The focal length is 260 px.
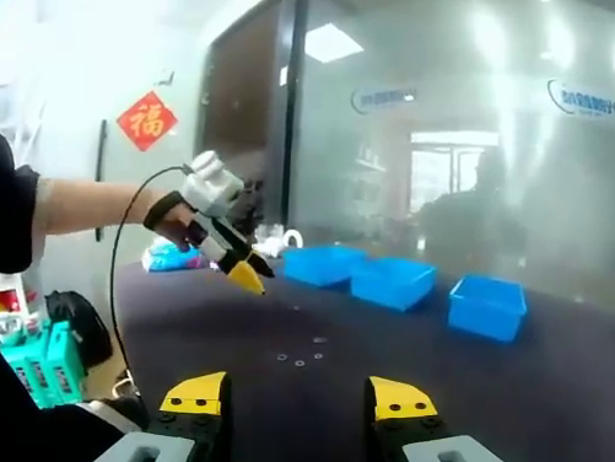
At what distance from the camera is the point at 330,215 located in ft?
3.012

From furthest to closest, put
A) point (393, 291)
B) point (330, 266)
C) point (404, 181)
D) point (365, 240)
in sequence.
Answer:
point (365, 240) > point (404, 181) > point (330, 266) > point (393, 291)

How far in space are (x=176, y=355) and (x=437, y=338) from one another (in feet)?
1.035

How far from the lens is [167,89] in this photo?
1440mm

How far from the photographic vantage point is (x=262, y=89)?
4.111ft

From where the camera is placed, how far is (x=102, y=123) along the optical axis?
3.876 feet

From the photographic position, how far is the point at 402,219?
0.733 meters

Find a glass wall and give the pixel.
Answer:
(487,113)

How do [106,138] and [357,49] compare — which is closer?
[357,49]

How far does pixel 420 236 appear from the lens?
694 millimetres

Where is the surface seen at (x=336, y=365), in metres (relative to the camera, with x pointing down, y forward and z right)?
(0.135, 0.236, 0.030)

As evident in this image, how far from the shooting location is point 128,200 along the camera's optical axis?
0.300 m

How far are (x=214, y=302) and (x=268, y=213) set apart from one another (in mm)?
708

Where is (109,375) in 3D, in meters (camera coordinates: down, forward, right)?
(0.751, 0.945, -1.083)

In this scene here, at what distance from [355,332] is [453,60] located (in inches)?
30.63

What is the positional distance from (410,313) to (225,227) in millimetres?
313

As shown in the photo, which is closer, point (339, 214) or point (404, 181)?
point (404, 181)

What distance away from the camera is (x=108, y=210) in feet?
0.931
